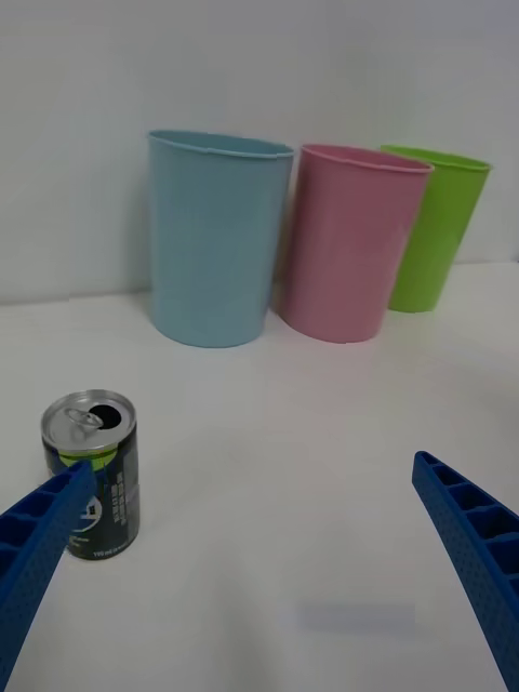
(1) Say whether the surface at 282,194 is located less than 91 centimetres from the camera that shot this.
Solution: yep
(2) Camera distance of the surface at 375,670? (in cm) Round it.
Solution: I'd estimate 24 centimetres.
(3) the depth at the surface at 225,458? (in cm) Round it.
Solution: Approximately 36 centimetres.
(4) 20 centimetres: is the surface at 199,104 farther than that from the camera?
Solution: yep
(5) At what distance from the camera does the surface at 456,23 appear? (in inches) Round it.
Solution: 24 inches.
